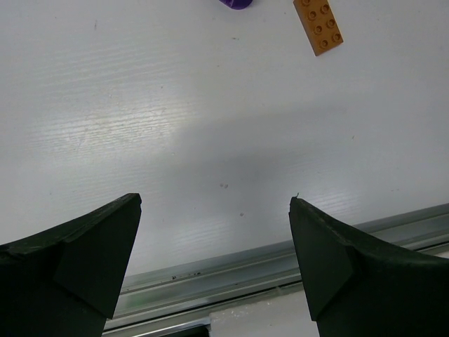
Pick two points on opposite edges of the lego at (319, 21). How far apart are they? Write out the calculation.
Real size ~ 3.3 cm
Edge pixels: (304, 28), (333, 16)
Size in pixels = sqrt((333 - 304)**2 + (28 - 16)**2) = 31 px
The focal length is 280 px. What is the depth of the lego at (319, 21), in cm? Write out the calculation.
Depth = focal length * real size / size in pixels = 280 * 3.3 / 31 = 29.8 cm
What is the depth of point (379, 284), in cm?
6.2
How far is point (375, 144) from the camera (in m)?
0.332
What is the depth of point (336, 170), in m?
0.330
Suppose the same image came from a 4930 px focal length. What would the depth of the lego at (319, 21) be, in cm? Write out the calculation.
Depth = focal length * real size / size in pixels = 4930 * 3.3 / 31 = 524.8 cm
